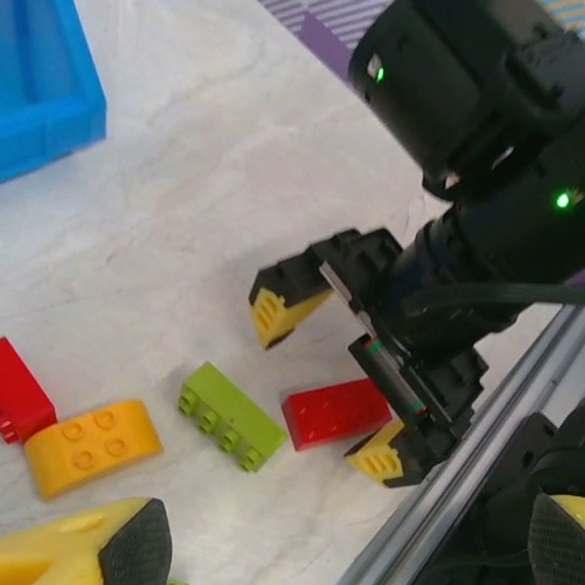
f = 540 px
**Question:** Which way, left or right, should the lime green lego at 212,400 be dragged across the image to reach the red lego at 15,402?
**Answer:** Left.

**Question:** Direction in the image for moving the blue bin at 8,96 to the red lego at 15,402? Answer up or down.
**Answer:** Down.

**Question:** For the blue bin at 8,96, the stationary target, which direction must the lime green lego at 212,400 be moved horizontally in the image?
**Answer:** Left.

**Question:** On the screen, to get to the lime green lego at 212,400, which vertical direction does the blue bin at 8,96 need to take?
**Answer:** Down.

